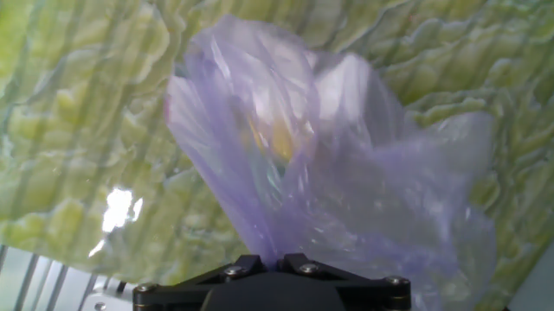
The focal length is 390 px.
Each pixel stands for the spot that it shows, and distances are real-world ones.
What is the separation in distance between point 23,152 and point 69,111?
0.080 metres

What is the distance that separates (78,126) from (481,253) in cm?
61.0

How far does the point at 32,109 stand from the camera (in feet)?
1.550

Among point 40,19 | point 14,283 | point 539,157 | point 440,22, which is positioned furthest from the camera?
point 539,157

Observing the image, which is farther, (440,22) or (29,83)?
(440,22)

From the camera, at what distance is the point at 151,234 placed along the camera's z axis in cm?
54.2

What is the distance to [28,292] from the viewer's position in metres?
0.546

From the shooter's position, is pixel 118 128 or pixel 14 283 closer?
pixel 118 128

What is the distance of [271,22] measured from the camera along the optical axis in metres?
0.475

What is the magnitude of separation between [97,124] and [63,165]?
7.0cm

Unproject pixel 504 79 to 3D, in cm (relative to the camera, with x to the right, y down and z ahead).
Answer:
(30.5, -9.9, 53.5)

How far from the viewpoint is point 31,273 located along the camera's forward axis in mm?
538

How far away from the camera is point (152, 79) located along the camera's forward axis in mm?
479

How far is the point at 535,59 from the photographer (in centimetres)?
53.1

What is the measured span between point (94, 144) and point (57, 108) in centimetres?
6.0

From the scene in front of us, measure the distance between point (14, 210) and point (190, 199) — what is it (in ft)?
0.732

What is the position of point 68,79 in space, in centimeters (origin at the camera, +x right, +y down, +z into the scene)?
(-25.1, -8.7, 46.7)

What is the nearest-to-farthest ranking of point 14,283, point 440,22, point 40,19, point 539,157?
point 40,19
point 440,22
point 14,283
point 539,157

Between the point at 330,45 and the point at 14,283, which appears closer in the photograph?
the point at 330,45

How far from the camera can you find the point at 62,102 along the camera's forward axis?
474 mm

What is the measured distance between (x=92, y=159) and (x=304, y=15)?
32.2 centimetres

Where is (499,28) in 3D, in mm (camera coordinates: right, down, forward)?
(287, -162, 512)

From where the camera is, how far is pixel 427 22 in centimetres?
49.8
